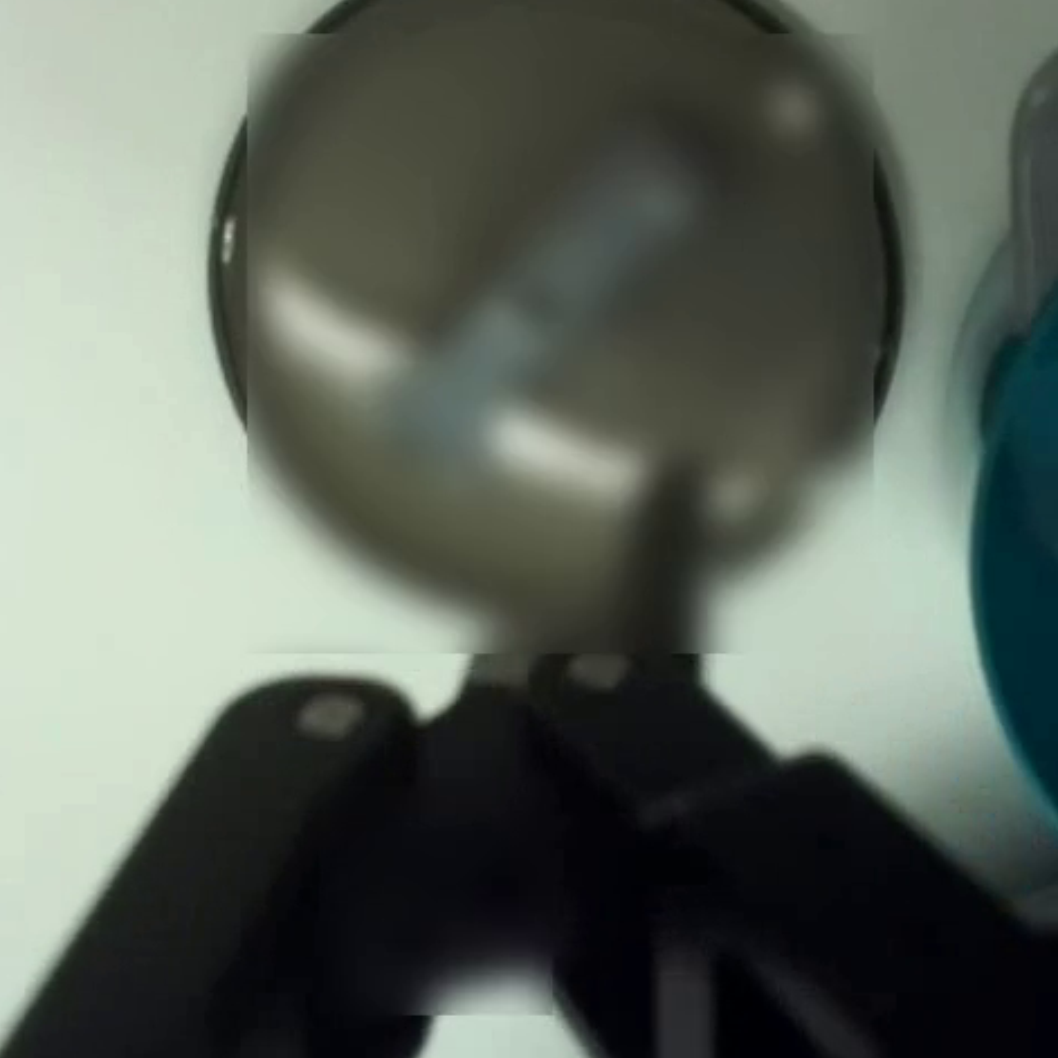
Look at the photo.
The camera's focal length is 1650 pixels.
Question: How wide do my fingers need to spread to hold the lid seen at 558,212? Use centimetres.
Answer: 10.9 cm

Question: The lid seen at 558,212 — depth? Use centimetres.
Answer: 26.6 cm

